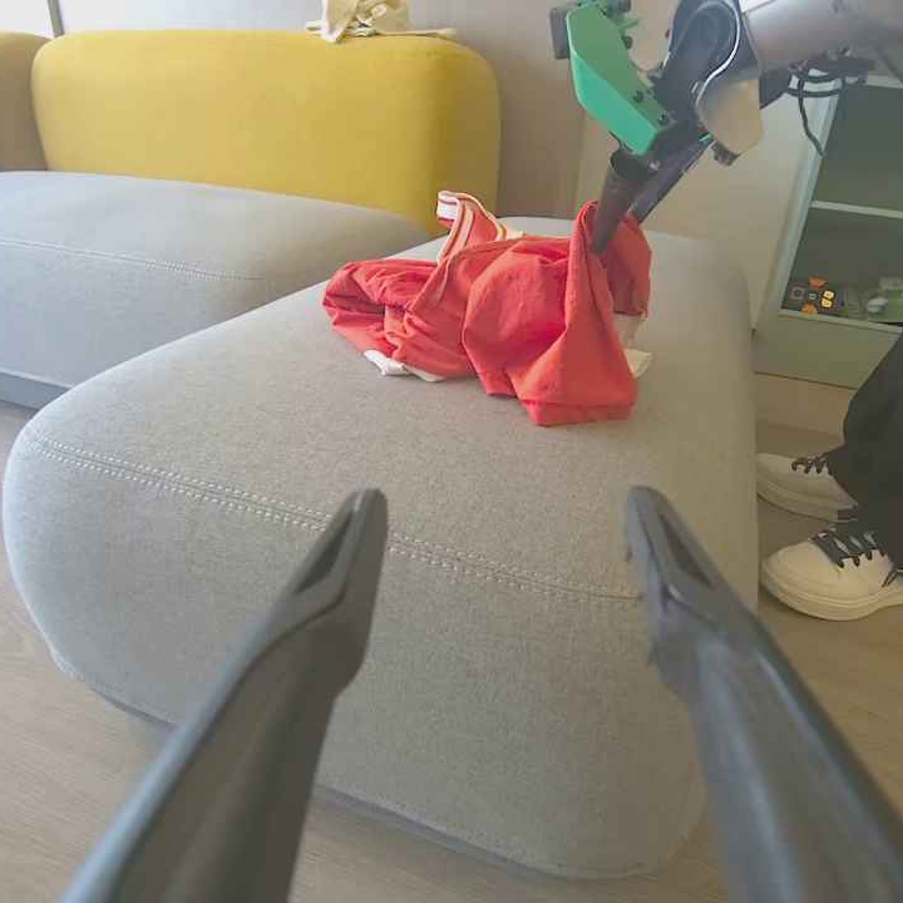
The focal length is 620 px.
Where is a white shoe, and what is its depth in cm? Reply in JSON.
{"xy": [830, 578], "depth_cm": 83.8}
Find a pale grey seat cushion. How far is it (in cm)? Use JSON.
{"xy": [507, 738], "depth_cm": 36.1}
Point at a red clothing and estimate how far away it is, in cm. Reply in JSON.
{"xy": [507, 311], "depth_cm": 45.2}
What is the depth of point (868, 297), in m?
1.63
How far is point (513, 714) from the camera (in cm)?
35.2
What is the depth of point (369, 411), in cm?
44.3
